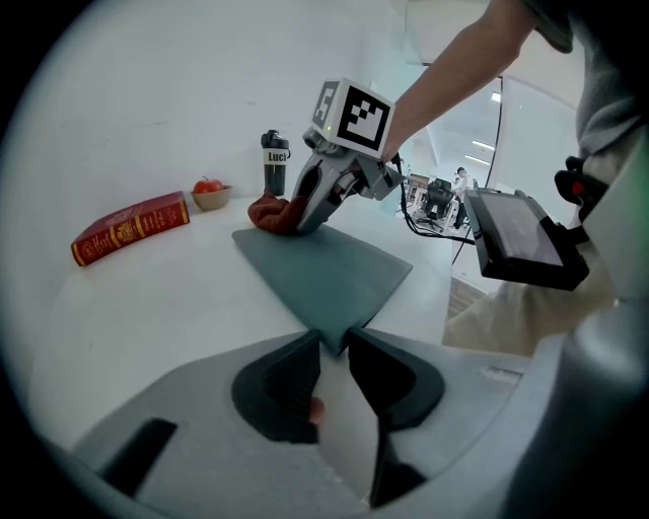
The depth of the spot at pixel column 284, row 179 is 489 millimeters.
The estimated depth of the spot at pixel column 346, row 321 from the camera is 127 millimeters.
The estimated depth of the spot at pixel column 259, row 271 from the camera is 164 millimeters.
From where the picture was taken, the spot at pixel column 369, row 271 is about 176 millimeters away.
